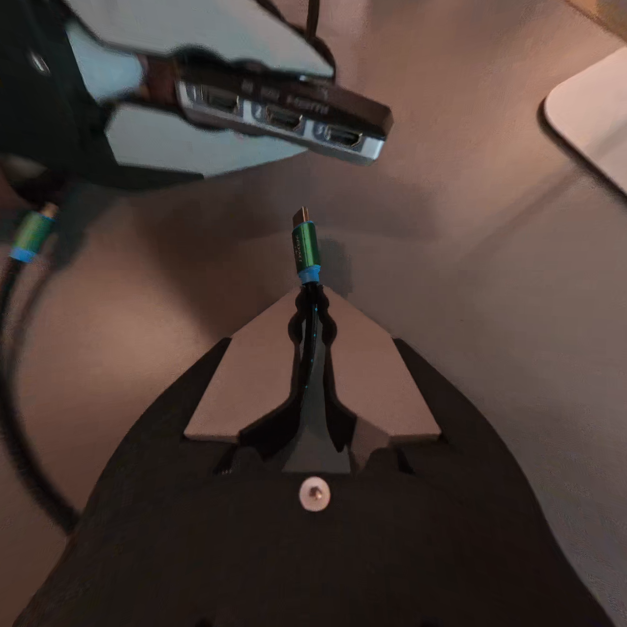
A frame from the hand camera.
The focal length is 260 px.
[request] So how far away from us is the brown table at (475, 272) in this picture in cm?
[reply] 16.4 centimetres.
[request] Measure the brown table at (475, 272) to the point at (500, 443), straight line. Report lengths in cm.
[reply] Just about 12.9 centimetres.
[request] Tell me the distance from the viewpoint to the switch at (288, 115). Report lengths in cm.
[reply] About 11.2 centimetres.
